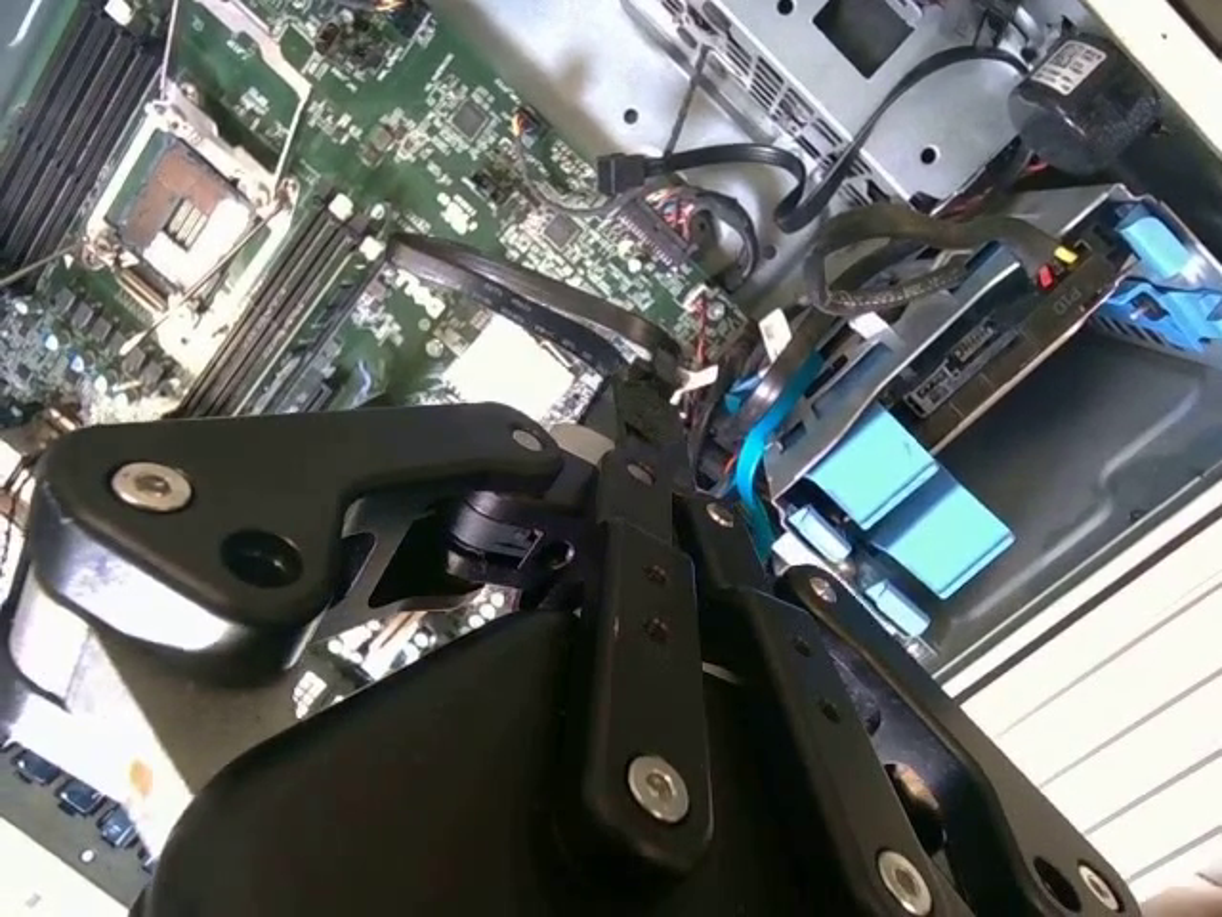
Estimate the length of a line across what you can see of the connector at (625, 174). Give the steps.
True size ≈ 1.9 cm
Endpoints: (598, 174), (648, 174)
Apparent size = 648 - 598 = 50 px
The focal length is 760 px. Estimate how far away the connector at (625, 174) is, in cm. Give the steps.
Depth = focal length * true size / apparent size = 760 * 1.9 / 50 = 28.9 cm
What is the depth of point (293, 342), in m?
0.341
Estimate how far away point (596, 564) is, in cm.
9.4
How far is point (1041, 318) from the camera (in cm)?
17.5
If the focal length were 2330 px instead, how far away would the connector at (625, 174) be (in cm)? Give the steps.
Depth = focal length * true size / apparent size = 2330 * 1.9 / 50 = 88.5 cm
